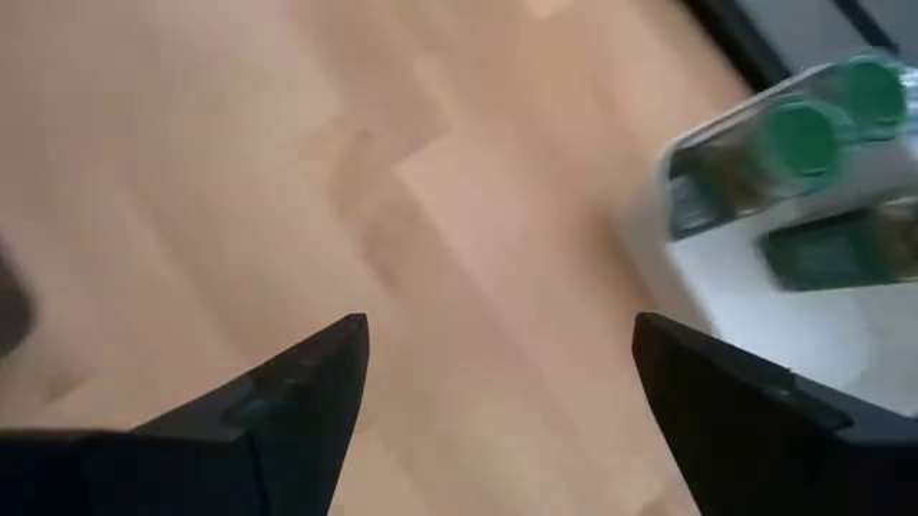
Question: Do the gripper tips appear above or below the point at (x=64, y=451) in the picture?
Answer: Above.

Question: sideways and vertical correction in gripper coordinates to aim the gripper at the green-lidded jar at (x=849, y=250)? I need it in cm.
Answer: Right: 21 centimeters / down: 3 centimeters.

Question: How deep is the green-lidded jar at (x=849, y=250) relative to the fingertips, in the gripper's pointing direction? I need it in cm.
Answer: Approximately 14 centimeters.

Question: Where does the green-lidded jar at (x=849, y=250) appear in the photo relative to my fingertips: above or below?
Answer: Above.

